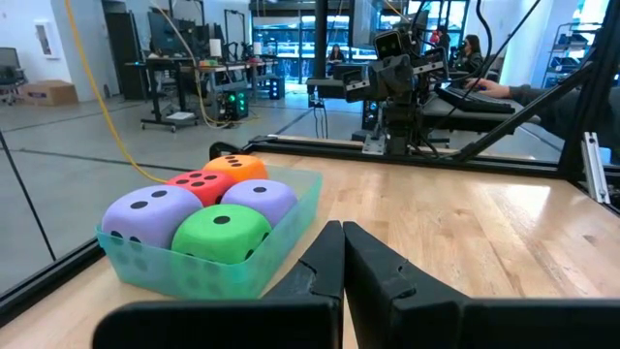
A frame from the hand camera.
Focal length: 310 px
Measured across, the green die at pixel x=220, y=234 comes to 7.9 cm.
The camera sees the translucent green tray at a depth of 30.2 cm.
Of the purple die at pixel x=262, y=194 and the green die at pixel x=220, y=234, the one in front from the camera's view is the green die.
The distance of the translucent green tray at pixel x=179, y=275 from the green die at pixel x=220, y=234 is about 5.9 cm.
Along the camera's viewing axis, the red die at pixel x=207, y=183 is 39.5 cm out.
